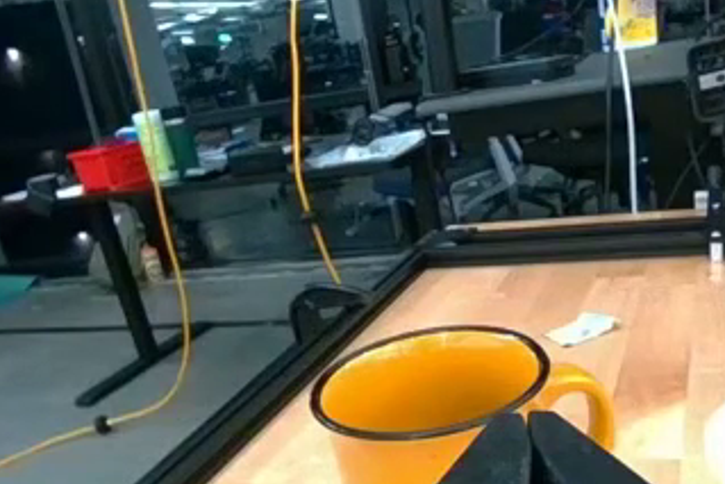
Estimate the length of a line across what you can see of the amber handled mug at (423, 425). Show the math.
Actual span ≈ 12.0 cm
Endpoints: (339, 461), (567, 364)
Apparent span = √((567 - 339)² + (461 - 364)²) = 248 px
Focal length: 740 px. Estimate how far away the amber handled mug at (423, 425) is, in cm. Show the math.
Depth = focal length × actual span / apparent span = 740 × 12.0 / 248 = 35.8 cm
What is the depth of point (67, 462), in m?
2.318
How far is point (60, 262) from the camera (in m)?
4.292
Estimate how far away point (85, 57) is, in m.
3.542
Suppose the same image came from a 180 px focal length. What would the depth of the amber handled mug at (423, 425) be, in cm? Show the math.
Depth = focal length × actual span / apparent span = 180 × 12.0 / 248 = 8.7 cm
